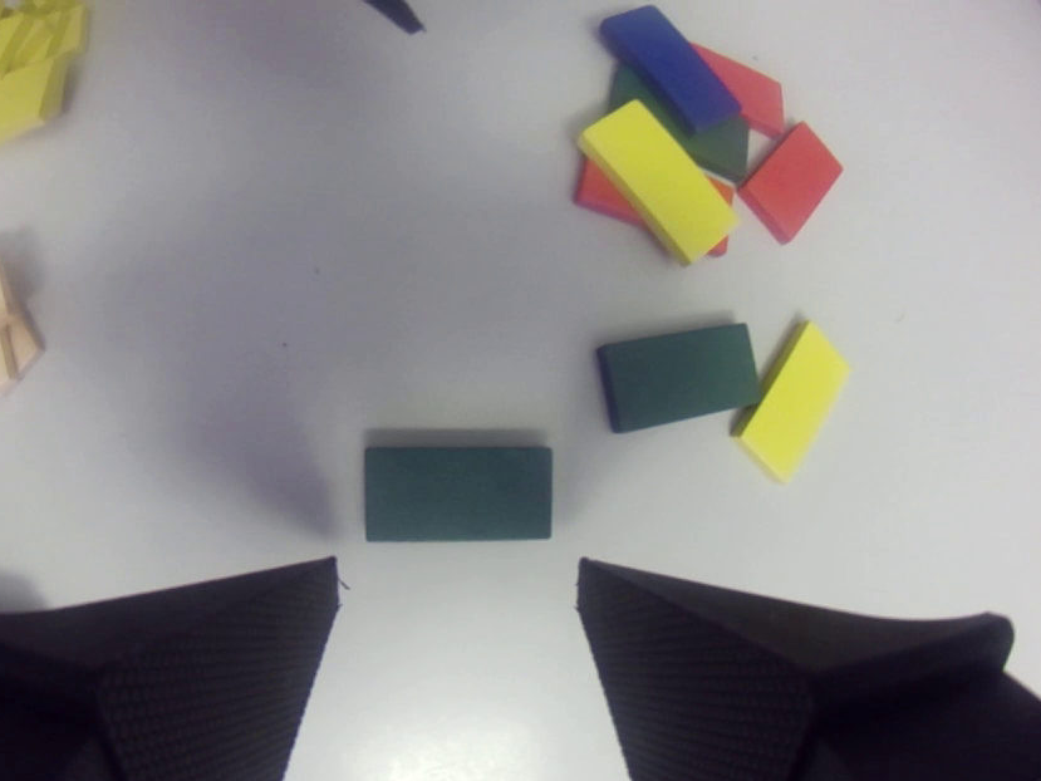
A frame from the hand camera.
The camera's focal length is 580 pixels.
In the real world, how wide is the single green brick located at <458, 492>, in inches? 0.8 inches
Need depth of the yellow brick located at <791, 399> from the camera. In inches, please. 5.4 inches
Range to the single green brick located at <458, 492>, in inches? 5.0 inches
